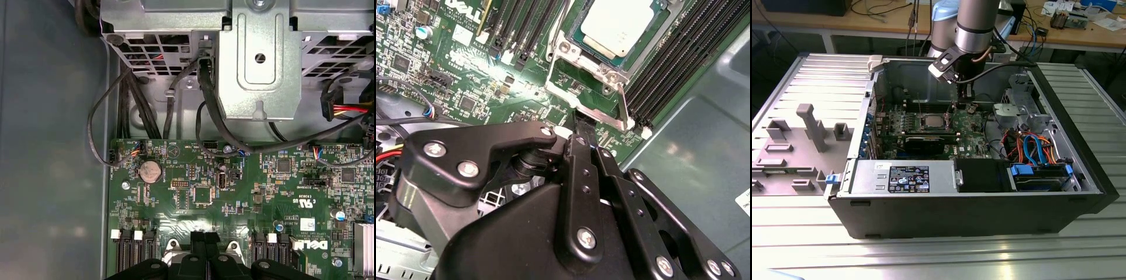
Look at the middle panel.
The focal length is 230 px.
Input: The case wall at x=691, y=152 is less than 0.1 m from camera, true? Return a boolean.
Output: false
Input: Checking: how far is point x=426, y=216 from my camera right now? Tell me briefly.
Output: The distance between the lens and point x=426, y=216 is 6.5 cm.
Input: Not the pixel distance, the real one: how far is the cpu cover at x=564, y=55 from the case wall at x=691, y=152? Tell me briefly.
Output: From the cpu cover at x=564, y=55 to the case wall at x=691, y=152 it is 12.3 cm.
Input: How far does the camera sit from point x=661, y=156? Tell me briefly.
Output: Relative to the camera, point x=661, y=156 sits at a depth of 20.3 cm.
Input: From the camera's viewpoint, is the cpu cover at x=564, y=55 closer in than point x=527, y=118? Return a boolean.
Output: true
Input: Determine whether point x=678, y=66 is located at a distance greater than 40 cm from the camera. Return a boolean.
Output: false
